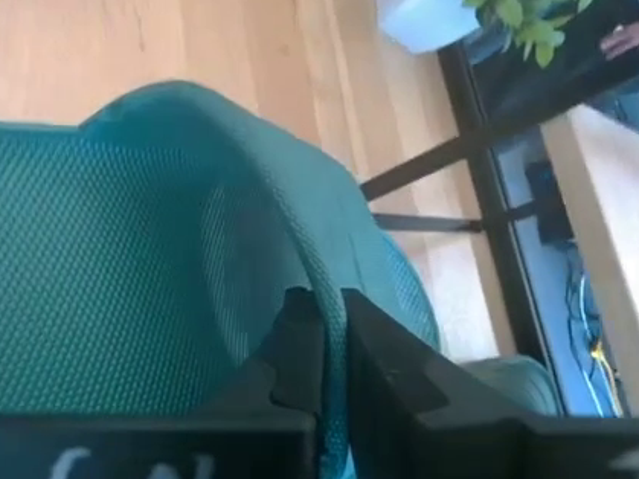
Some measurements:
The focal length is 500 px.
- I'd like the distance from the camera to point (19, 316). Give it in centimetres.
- 11.1 centimetres
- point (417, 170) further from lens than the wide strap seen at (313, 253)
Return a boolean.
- true
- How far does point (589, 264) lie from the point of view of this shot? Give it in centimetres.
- 19.7 centimetres
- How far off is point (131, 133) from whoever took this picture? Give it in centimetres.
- 13.3 centimetres
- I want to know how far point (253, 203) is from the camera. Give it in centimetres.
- 12.8 centimetres
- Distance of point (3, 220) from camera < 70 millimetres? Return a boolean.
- false
